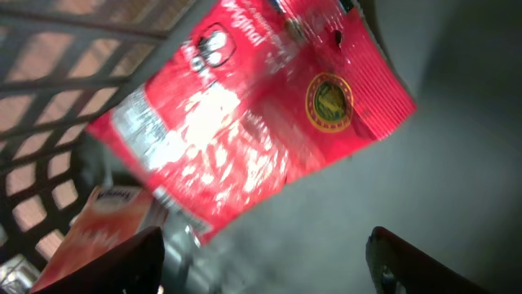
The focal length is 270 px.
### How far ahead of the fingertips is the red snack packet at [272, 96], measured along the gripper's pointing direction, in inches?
About 1.9 in.

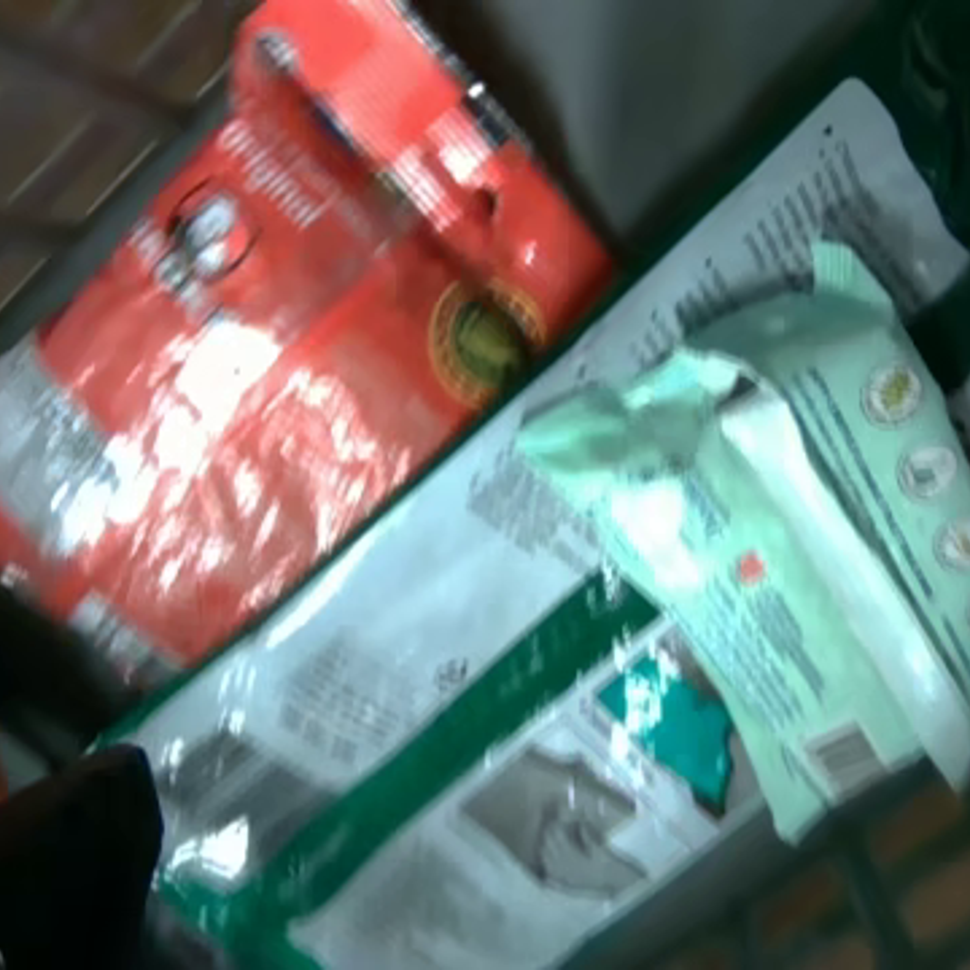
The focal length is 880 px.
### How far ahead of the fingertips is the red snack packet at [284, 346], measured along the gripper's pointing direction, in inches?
About 3.9 in.

